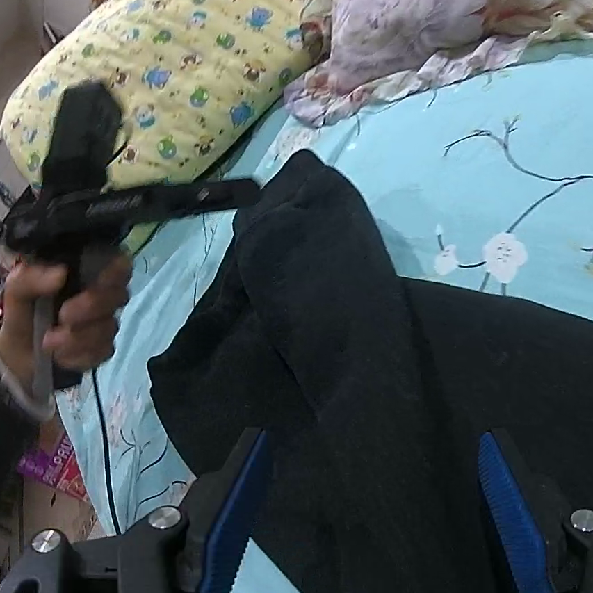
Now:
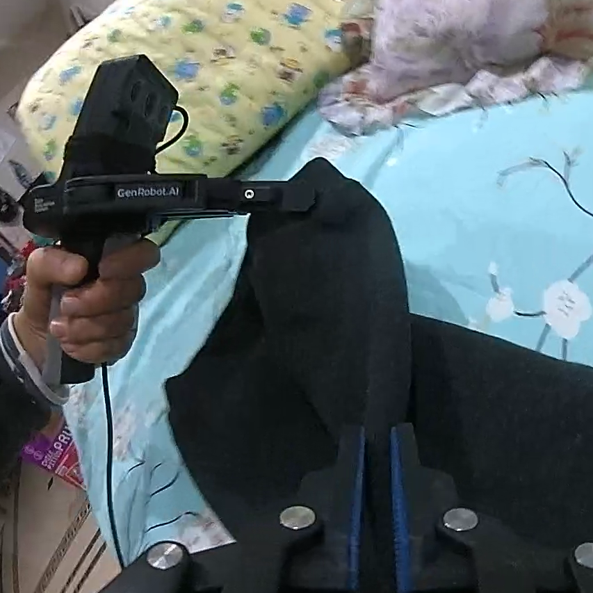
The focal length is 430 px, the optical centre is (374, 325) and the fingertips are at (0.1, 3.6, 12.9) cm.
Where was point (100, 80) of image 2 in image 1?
[67, 106]
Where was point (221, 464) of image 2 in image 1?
[206, 435]
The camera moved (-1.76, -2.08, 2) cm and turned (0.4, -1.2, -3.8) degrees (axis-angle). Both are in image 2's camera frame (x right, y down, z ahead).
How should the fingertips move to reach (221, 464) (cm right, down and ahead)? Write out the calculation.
Same point in image 1: (206, 435)
Lens distortion: too large to triangulate
Depth ≈ 23.0 cm
Right of the camera ≈ -8.9 cm
Down from the camera ≈ 8.1 cm
From the fingertips = (right, down, depth) − fingertips = (-8.9, 8.1, 23.0) − (0.1, 3.6, 12.9) = (-9.0, 4.5, 10.1) cm
Between the fingers? no
